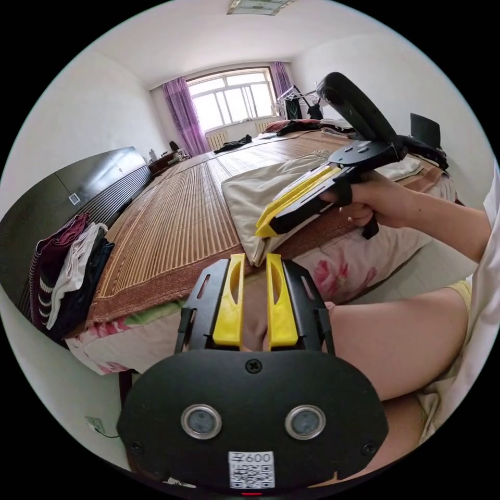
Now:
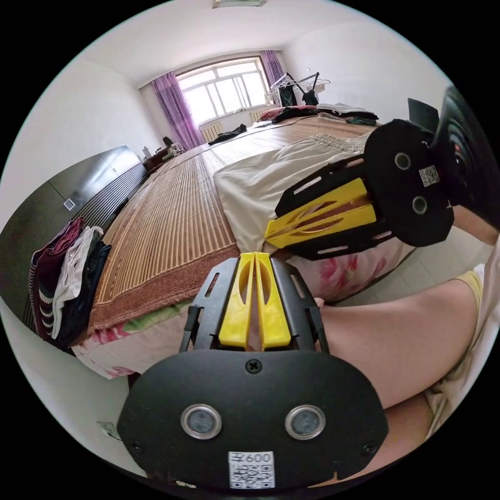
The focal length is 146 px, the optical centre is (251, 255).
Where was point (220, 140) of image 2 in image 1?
[225, 149]
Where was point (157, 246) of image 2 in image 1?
[163, 246]
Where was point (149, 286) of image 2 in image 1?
[154, 282]
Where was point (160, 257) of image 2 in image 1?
[165, 257]
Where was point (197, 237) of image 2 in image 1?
[201, 240]
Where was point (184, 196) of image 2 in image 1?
[189, 202]
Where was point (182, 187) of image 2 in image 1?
[187, 193]
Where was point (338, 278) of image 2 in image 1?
[330, 283]
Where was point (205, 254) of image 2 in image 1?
[209, 256]
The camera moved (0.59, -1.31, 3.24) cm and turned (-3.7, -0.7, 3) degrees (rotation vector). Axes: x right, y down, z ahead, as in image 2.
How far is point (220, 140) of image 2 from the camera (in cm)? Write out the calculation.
In image 1: (225, 149)
Lens distortion: too large to triangulate
Estimated depth ≈ 162.7 cm
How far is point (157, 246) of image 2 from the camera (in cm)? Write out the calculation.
In image 1: (163, 246)
Lens distortion: too large to triangulate
Estimated depth ≈ 42.8 cm
